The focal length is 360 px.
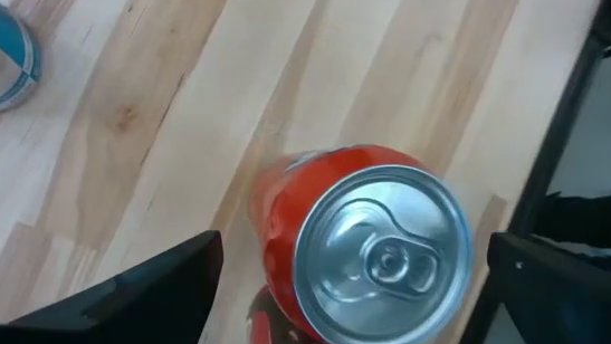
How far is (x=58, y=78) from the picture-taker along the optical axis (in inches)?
7.40

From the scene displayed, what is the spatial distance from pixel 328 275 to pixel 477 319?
0.205 meters

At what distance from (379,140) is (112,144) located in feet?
0.494

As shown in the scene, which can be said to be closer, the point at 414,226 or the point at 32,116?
the point at 414,226

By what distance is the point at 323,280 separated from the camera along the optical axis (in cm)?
9.5

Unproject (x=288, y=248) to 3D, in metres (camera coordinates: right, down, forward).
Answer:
(-0.004, 0.021, 0.097)

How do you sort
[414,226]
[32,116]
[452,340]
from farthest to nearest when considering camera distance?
[452,340] > [32,116] > [414,226]

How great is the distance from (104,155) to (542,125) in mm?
282

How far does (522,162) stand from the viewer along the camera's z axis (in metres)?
0.248

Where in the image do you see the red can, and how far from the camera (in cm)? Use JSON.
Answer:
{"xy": [365, 248], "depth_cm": 9.6}

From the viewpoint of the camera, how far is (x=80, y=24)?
18.9 cm

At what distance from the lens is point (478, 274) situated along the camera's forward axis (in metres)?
0.244

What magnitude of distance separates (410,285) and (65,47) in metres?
0.198

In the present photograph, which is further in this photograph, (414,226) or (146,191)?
(146,191)

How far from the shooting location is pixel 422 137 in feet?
0.760

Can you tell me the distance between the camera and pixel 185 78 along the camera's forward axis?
0.201 metres

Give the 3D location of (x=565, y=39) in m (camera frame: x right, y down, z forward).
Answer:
(0.188, -0.096, 0.253)

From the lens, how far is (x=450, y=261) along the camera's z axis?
0.329 feet
